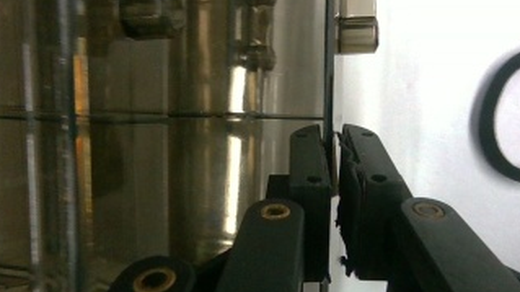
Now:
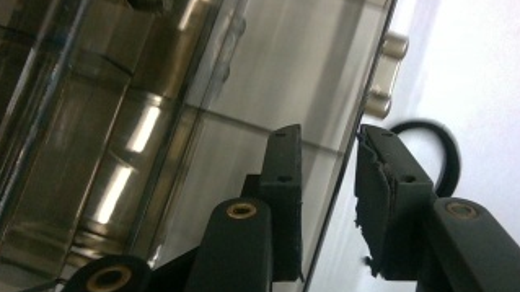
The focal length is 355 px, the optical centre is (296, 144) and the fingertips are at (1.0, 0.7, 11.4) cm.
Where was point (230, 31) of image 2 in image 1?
[258, 4]
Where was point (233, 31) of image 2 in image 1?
[263, 2]
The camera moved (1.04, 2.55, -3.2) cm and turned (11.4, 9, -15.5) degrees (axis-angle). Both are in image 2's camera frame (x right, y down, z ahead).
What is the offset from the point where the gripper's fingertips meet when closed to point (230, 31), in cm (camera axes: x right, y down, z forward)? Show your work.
Match in image 1: (258, 4)
Lens distortion: small
Corrected for the turn = (258, 4) rotated by (-11.4, -9, 15.5) degrees = (233, 66)
Parallax in y = 66 - 31 = 35 px
Pixels from centre = 66 - 144 = -78 px
Depth = (focal length * move down - pixels from centre * move ahead) / parallax = (355 * 2.55 - (-78) * (-3.2)) / 35 = (905.25 - 249.6) / 35 = 655.65 / 35 = 18.7 cm
Right of the camera = (x - centre x) * depth / focal length = (230 - 296) * 18.7 / 355 = -3.5 cm
Down from the camera = (y - centre y) * depth / focal length = (31 - 144) * 18.7 / 355 = -6.0 cm
From the fingertips = (right, down, depth) - fingertips = (-3.5, -6.0, 18.7) - (1.0, 0.7, 11.4) = (-4.5, -6.7, 7.3) cm
Would the fingertips close on that exact spot? no
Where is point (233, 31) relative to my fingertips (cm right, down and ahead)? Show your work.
Match in image 1: (263, 2)
Lens distortion: small
Corrected for the turn = (263, 2) rotated by (-11.4, -9, 15.5) degrees = (238, 66)
Parallax in y = 66 - 31 = 35 px
Pixels from centre = 66 - 144 = -78 px
Depth = (focal length * move down - pixels from centre * move ahead) / parallax = (355 * 2.55 - (-78) * (-3.2)) / 35 = (905.25 - 249.6) / 35 = 655.65 / 35 = 18.7 cm
Right of the camera = (x - centre x) * depth / focal length = (233 - 296) * 18.7 / 355 = -3.3 cm
Down from the camera = (y - centre y) * depth / focal length = (31 - 144) * 18.7 / 355 = -6.0 cm
From the fingertips = (right, down, depth) - fingertips = (-3.3, -6.0, 18.7) - (1.0, 0.7, 11.4) = (-4.3, -6.7, 7.3) cm
Would the fingertips close on that exact spot? no
